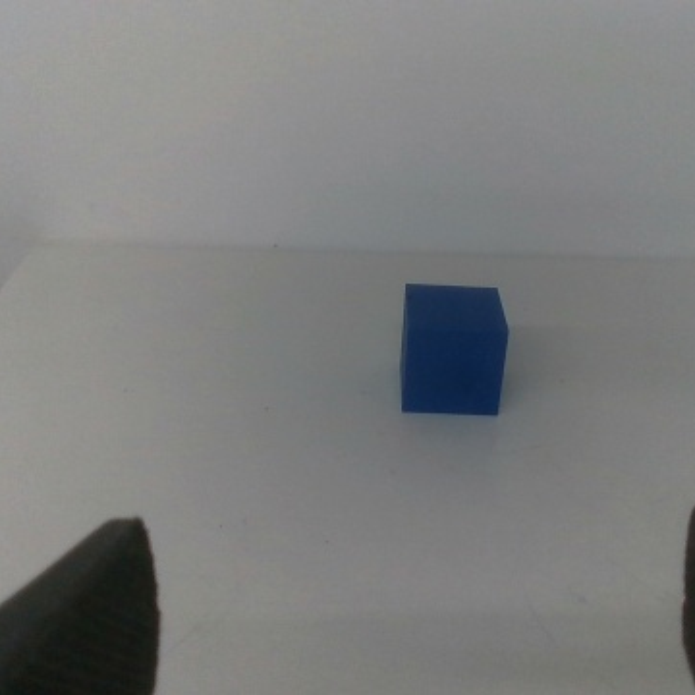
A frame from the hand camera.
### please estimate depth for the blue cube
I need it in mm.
440 mm

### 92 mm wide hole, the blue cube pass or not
yes

